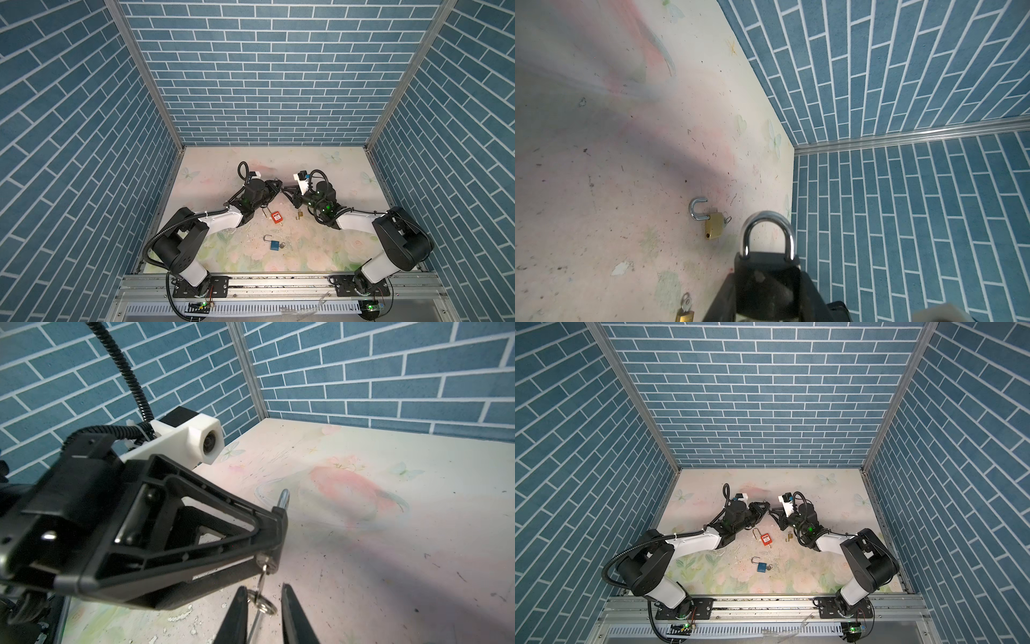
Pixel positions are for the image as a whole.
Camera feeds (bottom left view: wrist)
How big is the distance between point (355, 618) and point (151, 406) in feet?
2.20

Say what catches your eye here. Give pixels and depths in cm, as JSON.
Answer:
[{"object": "key", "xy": [264, 563], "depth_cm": 10.9}]

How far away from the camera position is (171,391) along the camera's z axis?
1.863 ft

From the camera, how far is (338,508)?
0.996ft

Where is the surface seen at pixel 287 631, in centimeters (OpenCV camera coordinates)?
(0.9, 4.8, 6.6)

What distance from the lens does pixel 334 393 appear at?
0.49 m

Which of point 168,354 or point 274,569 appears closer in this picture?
point 274,569

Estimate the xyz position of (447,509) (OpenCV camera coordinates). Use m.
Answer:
(0.249, 0.023, 0.243)

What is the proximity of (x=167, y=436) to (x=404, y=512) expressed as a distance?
30.9cm

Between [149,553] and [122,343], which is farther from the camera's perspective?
[122,343]

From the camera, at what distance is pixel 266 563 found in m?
0.11

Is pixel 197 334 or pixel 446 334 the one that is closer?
pixel 446 334

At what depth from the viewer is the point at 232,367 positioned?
658 millimetres

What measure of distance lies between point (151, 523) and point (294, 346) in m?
0.59

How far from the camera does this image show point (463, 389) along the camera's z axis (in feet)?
1.01

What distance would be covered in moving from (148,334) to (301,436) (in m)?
0.49

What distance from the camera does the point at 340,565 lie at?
0.783 feet

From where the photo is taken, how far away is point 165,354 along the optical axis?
531 mm
